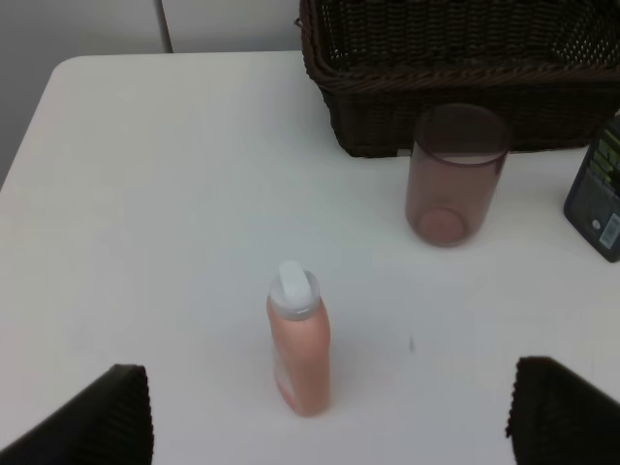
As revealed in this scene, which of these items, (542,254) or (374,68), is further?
(374,68)

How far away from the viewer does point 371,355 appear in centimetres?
41.1

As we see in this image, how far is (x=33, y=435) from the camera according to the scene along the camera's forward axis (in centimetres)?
9.1

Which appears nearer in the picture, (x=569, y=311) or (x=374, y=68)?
(x=569, y=311)

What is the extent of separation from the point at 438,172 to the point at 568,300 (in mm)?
139

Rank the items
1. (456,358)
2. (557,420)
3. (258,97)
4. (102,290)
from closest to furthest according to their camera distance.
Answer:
(557,420)
(456,358)
(102,290)
(258,97)

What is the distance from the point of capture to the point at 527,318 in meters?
0.428

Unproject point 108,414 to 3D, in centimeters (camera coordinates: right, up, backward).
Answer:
(-3.5, -3.0, -10.0)

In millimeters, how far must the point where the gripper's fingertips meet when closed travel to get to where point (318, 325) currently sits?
196

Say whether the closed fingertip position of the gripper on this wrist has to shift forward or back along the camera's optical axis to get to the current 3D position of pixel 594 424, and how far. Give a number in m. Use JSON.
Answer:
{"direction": "back", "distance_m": 0.032}

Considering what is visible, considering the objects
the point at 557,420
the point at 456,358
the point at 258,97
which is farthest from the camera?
the point at 258,97

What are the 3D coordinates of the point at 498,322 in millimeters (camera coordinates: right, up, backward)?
(132, -62, -426)

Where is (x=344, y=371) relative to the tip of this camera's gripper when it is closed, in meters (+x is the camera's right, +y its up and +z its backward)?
(0.017, -0.063, -0.280)

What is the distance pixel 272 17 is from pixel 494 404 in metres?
0.474

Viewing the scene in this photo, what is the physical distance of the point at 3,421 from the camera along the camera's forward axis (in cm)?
38.3

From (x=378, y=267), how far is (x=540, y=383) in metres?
0.353

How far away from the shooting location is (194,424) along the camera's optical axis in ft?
1.251

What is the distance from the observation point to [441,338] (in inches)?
16.47

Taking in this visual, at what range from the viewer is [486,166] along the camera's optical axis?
397 millimetres

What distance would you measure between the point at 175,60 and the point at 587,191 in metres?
0.439

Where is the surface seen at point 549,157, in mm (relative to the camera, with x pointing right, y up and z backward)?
(213, 71, -539)

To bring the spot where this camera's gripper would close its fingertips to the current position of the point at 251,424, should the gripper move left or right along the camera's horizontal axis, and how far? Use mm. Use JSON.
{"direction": "left", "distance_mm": 45}

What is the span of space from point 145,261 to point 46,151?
174 mm

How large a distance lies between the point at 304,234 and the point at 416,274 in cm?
9.6

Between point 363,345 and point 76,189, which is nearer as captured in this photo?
point 363,345

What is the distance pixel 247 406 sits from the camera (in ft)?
1.275

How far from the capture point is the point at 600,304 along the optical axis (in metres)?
0.434
